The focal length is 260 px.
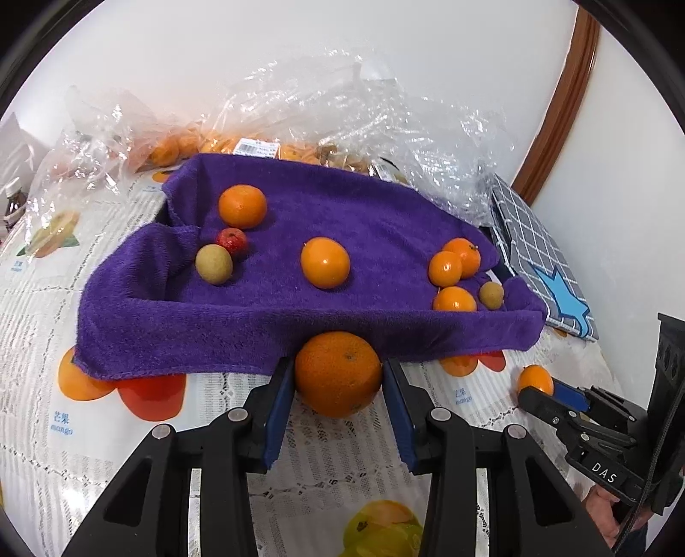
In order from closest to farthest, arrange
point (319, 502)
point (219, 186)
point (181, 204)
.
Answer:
1. point (319, 502)
2. point (181, 204)
3. point (219, 186)

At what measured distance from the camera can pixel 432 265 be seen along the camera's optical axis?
222 millimetres

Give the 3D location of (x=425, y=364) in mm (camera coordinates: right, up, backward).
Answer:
(60, -46, -170)

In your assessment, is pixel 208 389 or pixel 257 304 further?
pixel 257 304

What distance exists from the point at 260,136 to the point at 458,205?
11.02 inches

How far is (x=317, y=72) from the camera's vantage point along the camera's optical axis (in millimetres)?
270

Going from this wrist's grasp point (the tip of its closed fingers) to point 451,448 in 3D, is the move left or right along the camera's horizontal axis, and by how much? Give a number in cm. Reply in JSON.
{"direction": "right", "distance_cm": 3.2}

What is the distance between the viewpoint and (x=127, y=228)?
16.7cm

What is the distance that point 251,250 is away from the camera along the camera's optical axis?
0.186 m

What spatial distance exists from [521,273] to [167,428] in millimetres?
397

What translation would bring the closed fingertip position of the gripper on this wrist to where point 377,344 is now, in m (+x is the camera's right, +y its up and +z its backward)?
(0.022, 0.009, -0.014)

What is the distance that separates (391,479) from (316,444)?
4.4cm

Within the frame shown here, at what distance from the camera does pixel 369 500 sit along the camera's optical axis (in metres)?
0.099

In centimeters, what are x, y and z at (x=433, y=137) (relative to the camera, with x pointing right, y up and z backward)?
(13.7, 22.7, -30.8)

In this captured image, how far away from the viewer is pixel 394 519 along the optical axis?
0.306 feet

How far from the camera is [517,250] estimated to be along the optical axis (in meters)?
0.327

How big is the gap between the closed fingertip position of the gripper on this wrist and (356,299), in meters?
0.066

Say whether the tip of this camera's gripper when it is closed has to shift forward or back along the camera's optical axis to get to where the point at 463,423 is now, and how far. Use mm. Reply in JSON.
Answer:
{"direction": "back", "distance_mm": 61}

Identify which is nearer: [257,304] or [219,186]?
[257,304]

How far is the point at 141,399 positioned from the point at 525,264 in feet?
1.505

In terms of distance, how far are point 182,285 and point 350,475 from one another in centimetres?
14.6

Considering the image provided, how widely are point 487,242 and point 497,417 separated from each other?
205mm

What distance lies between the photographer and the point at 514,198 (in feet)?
1.318

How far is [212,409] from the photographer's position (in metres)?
0.109

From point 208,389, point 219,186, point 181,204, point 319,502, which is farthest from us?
point 219,186

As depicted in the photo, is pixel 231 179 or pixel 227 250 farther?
pixel 231 179

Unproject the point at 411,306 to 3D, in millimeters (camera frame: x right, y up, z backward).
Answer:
(57, -7, -200)
